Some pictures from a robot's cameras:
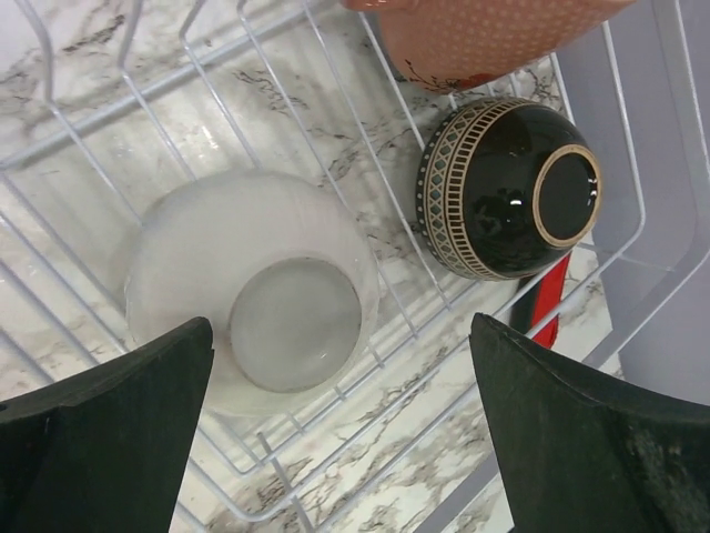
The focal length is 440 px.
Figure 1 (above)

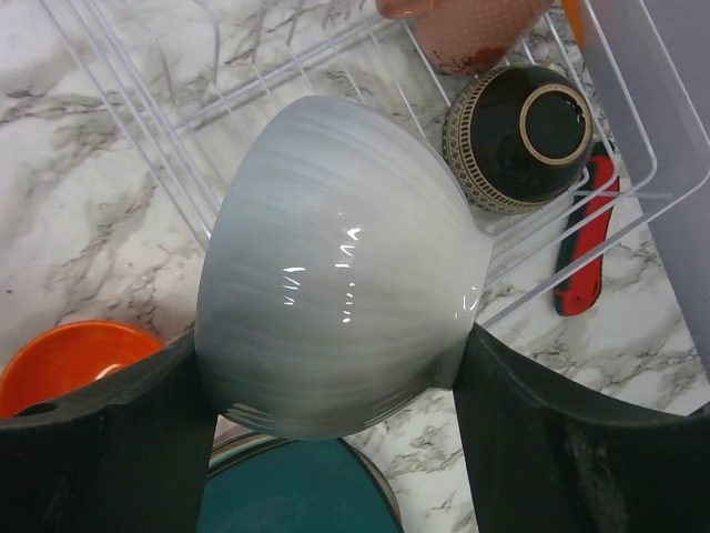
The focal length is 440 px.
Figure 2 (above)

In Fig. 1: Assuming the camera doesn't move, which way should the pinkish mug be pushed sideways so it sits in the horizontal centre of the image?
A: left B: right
A
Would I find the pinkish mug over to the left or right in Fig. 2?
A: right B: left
A
